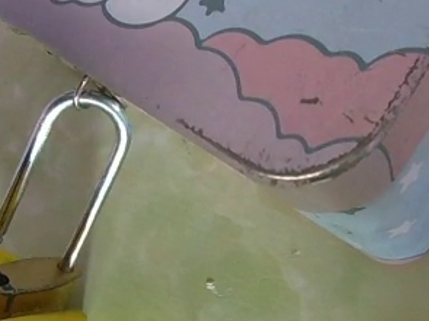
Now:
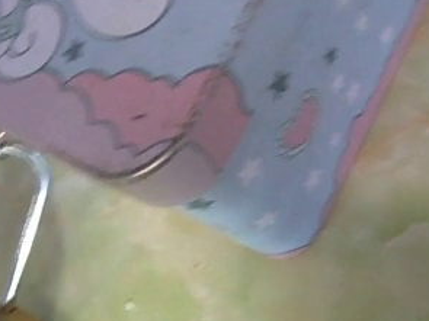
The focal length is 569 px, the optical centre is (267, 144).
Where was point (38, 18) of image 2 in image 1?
out of view
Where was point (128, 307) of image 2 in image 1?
[210, 286]
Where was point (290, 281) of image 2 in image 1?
[405, 286]
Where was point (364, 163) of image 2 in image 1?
out of view
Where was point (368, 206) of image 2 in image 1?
out of view
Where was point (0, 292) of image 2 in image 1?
[60, 249]
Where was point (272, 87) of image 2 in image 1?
out of view
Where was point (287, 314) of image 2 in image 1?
out of view
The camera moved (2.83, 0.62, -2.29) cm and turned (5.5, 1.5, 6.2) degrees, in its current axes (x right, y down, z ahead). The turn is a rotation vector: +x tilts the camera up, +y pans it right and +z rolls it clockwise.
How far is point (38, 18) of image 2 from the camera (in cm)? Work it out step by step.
Same point in image 1: out of view, so can't triangulate
Depth ≈ 13.2 cm
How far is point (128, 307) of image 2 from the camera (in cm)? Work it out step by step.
Same point in image 1: (210, 286)
Lens distortion: small
Corrected for the turn = (210, 286) rotated by (-5.5, -1.5, -6.2) degrees = (212, 352)
Shift in x = 212 - 128 = 84 px
Pixels from centre = 212 - 267 = -55 px
Depth = (focal length · move right - pixels from centre · move ahead) / shift = (569 · 2.83 - (-55) · (-2.29)) / 84 = (1610.27 - 125.95) / 84 = 1484.32 / 84 = 17.7 cm
